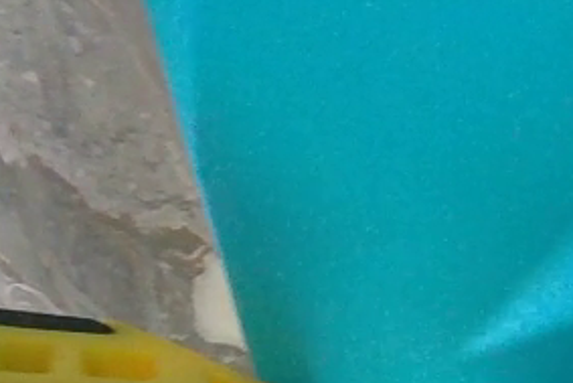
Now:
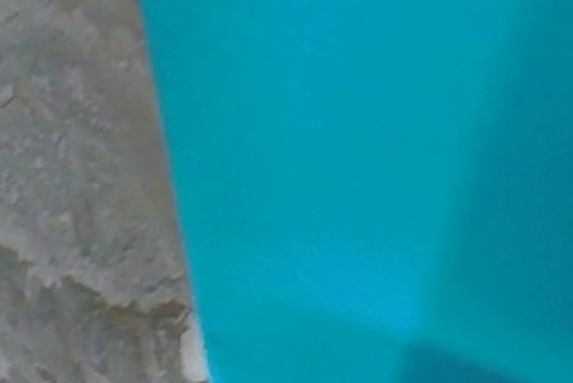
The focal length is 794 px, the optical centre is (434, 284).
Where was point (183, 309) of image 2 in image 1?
[198, 244]
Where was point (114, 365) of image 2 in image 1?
[97, 286]
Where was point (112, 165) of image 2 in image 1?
[98, 15]
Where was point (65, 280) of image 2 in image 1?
[32, 161]
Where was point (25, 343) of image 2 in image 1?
out of view
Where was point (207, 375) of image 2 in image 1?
[229, 339]
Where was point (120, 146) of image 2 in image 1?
out of view
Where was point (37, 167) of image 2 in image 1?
out of view
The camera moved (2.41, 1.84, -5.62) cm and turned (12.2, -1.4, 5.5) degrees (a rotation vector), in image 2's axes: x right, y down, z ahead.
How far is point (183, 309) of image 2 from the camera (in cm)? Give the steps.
Match in image 1: (198, 244)
Lens distortion: small
Corrected for the turn = (198, 244) rotated by (-12.2, 1.4, -5.5) degrees = (221, 436)
Shift in y = 436 - 309 = 127 px
Pixels from centre = 436 - 284 = 152 px
Depth = (focal length * move down - pixels from centre * move ahead) / shift = (794 * 1.84 - 152 * (-5.62)) / 127 = (1460.96 - (-854.24)) / 127 = 2315.2 / 127 = 18.2 cm
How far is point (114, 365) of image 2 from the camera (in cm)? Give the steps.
Match in image 1: (97, 286)
Lens distortion: small
Corrected for the turn = (97, 286) rotated by (-12.2, 1.4, -5.5) degrees = (121, 489)
Shift in y = 489 - 365 = 124 px
Pixels from centre = 489 - 284 = 205 px
Depth = (focal length * move down - pixels from centre * move ahead) / shift = (794 * 1.84 - 205 * (-5.62)) / 124 = (1460.96 - (-1152.1)) / 124 = 2613.06 / 124 = 21.1 cm
